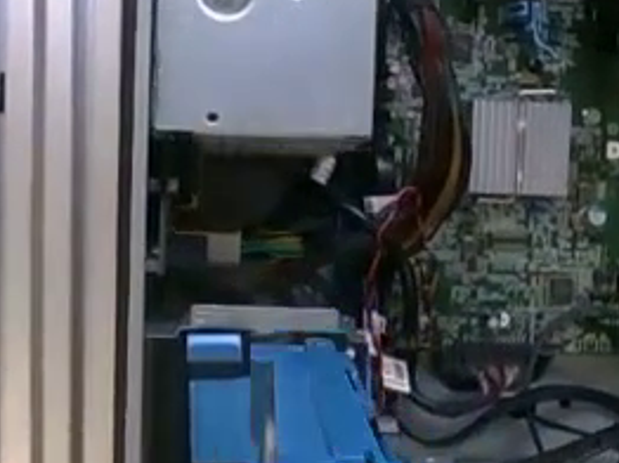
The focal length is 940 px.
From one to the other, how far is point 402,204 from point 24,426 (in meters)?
0.22

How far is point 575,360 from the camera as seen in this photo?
0.45 m

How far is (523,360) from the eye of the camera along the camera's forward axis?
17.40 inches

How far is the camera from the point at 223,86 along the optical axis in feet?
0.90

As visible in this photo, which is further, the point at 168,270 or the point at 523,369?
the point at 523,369

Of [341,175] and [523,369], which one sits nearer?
[341,175]

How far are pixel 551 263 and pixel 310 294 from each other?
5.63 inches

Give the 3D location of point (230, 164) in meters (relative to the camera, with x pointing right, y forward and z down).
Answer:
(-0.030, 0.357, -0.025)

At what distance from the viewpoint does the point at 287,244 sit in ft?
1.20

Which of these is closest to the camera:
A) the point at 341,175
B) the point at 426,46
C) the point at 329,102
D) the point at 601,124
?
the point at 329,102

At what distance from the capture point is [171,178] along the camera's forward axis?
0.991 feet

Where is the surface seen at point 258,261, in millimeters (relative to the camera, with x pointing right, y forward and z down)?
(-20, 356, 11)

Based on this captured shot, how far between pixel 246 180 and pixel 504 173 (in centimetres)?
13.2

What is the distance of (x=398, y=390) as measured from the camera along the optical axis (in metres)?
0.39

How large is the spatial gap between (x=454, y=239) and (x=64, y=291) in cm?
18.8

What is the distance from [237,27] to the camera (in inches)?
10.80

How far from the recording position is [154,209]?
11.61 inches

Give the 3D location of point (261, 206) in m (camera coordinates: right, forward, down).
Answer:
(-0.019, 0.364, -0.009)

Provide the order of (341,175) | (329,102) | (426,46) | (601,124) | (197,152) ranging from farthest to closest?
(601,124) > (341,175) > (426,46) > (197,152) > (329,102)

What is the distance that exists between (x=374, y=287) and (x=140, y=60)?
0.15 metres

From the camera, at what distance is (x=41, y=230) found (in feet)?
1.49

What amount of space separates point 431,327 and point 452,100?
0.12 meters
